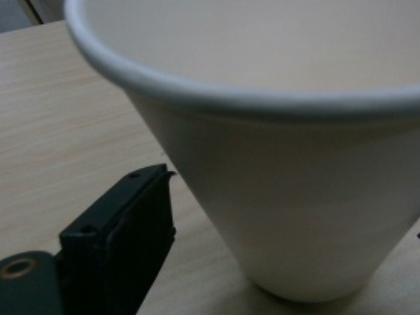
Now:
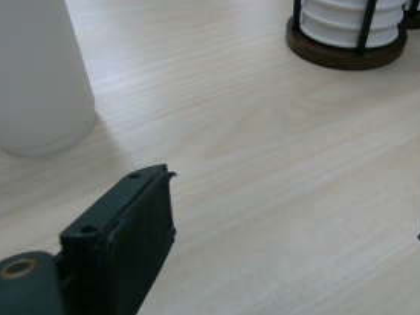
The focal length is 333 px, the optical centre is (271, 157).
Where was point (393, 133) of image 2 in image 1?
out of view
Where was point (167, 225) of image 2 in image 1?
on the gripper
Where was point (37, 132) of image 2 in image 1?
[342, 288]
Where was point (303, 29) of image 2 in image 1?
out of view
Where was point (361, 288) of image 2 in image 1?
out of view
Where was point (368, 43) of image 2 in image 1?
out of view
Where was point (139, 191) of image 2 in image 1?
on the gripper
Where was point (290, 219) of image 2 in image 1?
out of view
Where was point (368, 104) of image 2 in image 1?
out of view
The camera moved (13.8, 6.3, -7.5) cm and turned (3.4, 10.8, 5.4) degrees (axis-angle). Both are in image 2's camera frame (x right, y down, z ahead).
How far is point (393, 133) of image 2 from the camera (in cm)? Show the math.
Match in image 1: out of view, so can't triangulate
Depth by eye ≈ 21.6 cm
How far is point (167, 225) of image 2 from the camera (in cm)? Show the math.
Match in image 1: it moves with the camera, so can't triangulate
Depth by eye ≈ 9.4 cm
